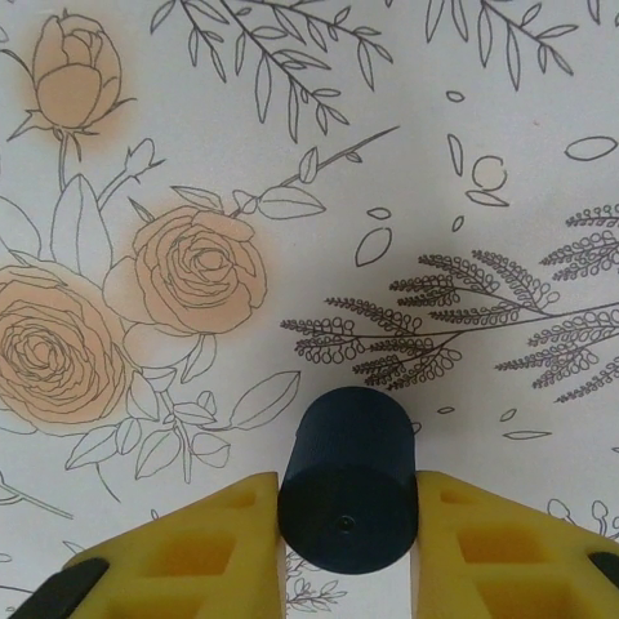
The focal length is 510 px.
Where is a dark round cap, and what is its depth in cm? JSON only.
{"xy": [347, 480], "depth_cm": 8.2}
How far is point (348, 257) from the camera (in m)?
0.094
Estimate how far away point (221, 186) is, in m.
0.091
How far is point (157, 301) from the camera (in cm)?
10.1
